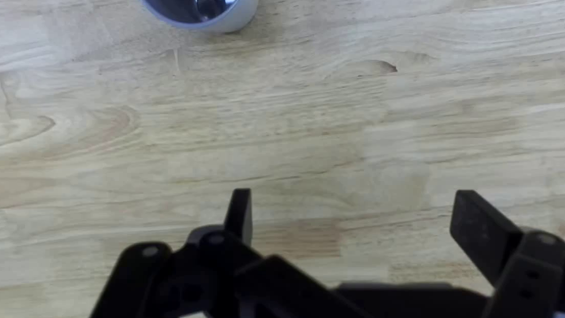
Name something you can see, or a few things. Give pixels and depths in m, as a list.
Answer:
- wooden table (287,126): 0.400 m

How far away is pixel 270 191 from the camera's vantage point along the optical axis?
420mm

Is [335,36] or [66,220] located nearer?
[335,36]

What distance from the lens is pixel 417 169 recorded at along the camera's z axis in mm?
406

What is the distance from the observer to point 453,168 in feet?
1.326

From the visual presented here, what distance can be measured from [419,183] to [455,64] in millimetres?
129

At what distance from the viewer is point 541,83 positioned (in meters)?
0.378

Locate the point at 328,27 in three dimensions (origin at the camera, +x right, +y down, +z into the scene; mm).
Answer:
(46, -131, 374)

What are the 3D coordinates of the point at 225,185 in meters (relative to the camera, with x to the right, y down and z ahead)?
(-0.064, 0.030, 0.421)

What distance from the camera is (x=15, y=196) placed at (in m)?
0.437

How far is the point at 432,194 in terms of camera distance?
41.3 centimetres

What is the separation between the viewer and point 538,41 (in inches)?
14.50

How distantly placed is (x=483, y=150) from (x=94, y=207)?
1.438ft

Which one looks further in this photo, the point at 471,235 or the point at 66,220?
the point at 66,220

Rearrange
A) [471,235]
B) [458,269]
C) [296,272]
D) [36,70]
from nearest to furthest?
[296,272]
[471,235]
[36,70]
[458,269]

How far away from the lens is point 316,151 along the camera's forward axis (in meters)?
0.406

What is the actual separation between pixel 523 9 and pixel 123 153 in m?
0.436

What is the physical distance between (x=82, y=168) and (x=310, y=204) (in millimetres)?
259
